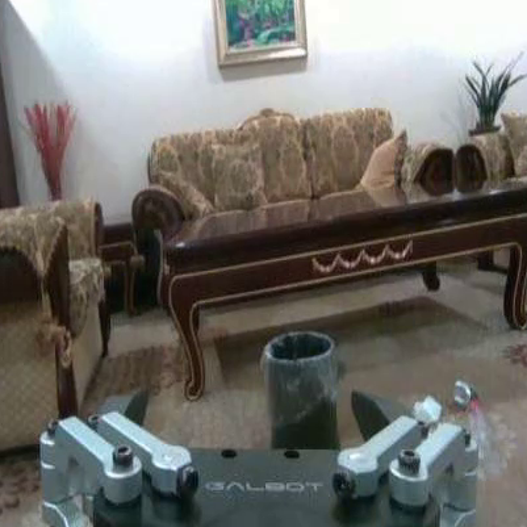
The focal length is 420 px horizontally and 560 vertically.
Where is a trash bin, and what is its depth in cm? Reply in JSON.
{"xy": [316, 413], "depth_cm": 126.2}
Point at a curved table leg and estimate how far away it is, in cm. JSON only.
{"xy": [522, 254], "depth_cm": 187.6}
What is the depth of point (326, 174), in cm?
344.6
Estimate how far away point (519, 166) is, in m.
2.546
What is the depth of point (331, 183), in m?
3.430
